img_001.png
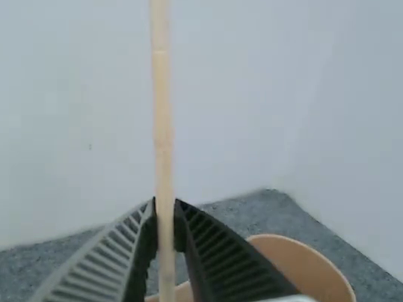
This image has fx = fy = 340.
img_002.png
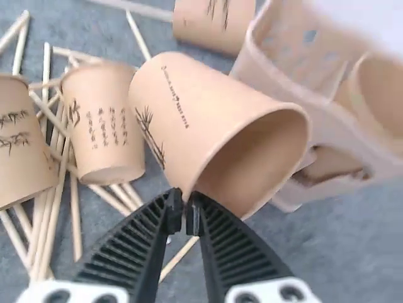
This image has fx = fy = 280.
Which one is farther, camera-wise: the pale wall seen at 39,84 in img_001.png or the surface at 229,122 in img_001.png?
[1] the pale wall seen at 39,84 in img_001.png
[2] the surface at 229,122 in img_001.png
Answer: 2
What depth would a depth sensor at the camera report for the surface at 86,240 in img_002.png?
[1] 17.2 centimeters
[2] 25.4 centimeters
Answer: 2
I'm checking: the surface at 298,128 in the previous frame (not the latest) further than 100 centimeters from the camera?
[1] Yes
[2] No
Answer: 2
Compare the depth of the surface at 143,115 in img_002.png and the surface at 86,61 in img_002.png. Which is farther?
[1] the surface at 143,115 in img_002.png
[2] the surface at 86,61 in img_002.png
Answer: 2
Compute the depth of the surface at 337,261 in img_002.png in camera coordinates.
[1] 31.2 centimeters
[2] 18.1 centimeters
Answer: 1
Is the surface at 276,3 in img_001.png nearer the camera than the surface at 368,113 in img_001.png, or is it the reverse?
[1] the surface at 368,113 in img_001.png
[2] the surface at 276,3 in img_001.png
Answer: 2
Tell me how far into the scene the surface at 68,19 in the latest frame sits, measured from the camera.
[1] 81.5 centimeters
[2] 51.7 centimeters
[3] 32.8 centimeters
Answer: 3
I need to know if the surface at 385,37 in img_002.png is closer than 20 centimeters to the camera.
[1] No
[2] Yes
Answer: 1
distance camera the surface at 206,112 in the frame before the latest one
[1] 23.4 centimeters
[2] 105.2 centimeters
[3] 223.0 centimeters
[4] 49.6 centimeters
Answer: 4
